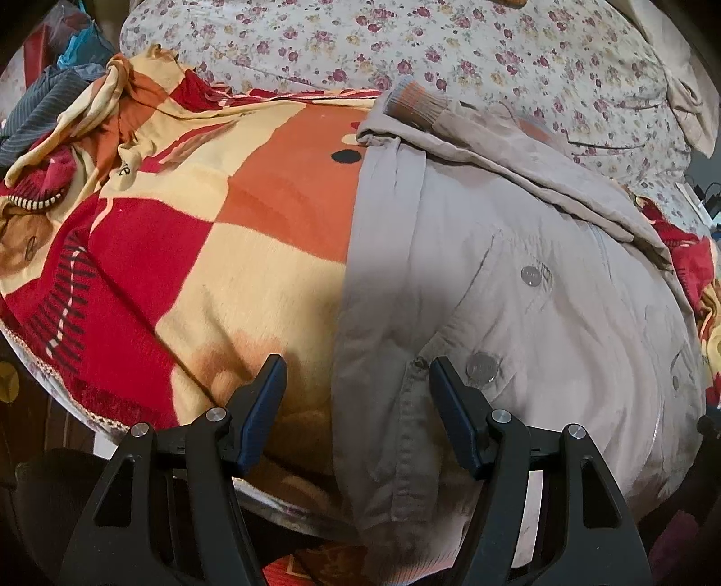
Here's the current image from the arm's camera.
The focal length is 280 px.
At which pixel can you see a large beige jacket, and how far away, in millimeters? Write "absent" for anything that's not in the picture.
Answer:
x=518, y=289, 142mm
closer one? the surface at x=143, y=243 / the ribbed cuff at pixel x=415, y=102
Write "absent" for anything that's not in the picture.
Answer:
The surface at x=143, y=243
